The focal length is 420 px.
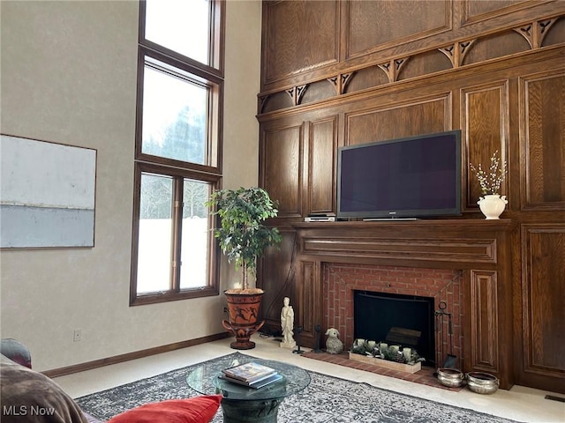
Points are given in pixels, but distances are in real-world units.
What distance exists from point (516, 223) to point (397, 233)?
1.02m

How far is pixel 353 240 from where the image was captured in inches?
175

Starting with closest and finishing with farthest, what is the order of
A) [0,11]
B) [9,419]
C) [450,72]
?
1. [9,419]
2. [0,11]
3. [450,72]

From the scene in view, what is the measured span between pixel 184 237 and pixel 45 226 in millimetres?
1558

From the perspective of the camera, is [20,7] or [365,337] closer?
[20,7]

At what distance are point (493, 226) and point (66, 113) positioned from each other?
3.86 metres

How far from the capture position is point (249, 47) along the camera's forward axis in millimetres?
5684

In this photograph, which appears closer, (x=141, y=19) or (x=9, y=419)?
(x=9, y=419)

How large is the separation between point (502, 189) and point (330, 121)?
6.79ft

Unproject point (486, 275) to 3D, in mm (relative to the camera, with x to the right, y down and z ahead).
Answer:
(1743, 546, 3594)

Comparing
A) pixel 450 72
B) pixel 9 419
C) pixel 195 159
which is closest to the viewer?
pixel 9 419

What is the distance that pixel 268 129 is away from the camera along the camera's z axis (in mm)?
5672

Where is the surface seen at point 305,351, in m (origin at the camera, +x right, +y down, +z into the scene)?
(0.24, 1.51, 4.56)

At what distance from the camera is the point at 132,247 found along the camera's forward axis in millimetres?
4305

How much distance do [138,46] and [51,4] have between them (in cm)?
87

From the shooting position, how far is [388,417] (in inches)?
113

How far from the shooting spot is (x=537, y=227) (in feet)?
11.7

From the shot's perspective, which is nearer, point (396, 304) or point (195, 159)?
point (396, 304)

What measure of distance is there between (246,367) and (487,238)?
239 cm

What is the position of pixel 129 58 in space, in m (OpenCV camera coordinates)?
(-1.57, -1.57, 4.32)

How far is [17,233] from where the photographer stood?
3.44 m

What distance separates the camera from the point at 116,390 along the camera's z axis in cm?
332

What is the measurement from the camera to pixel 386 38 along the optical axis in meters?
4.66
